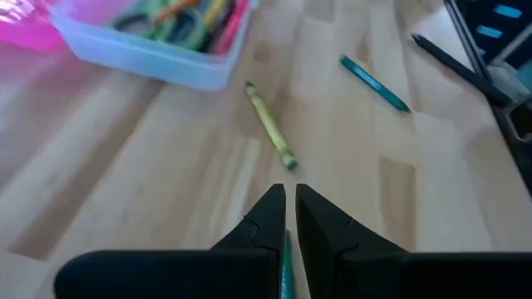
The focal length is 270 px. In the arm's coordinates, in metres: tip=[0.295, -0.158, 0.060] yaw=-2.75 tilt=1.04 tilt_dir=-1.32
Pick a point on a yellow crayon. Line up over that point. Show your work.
Yellow crayon: at (285, 153)
Going straight down, the gripper lands at: (256, 255)
Offset right in the image ≈ 0.020 m
Offset up in the image ≈ 0.078 m
Image right, in the arm's axes = (cos(yaw), sin(yaw)) = (cos(-2.75), sin(-2.75)) = (-0.924, -0.382)
Image up, in the arm's axes = (-sin(yaw), cos(yaw)) = (0.382, -0.924)
Move = offset right · image right + offset up · image up = 0.020 · (-0.924, -0.382) + 0.078 · (0.382, -0.924) = (0.011, -0.080) m
Goal = tip + move = (0.295, -0.158) + (0.011, -0.080) = (0.306, -0.238) m
Length of the move = √(0.011² + (-0.080)²) = 0.081 m
Lined up before the move (within 0.02 m)? 0.081 ≥ 0.02, so no
